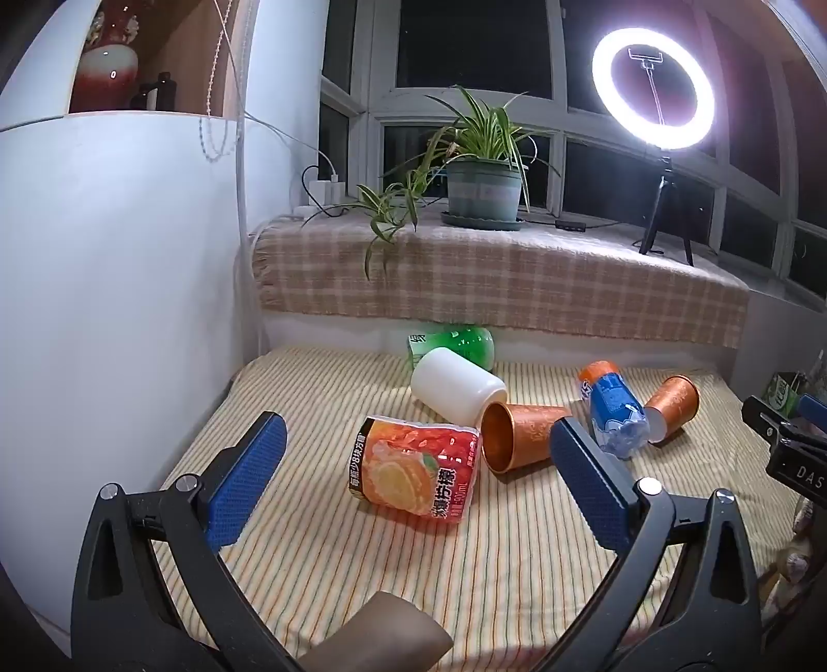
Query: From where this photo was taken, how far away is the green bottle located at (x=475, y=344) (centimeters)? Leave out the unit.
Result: 43.7
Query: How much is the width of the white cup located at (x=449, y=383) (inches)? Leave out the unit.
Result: 2.7
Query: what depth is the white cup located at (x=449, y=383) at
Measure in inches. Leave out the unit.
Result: 13.7
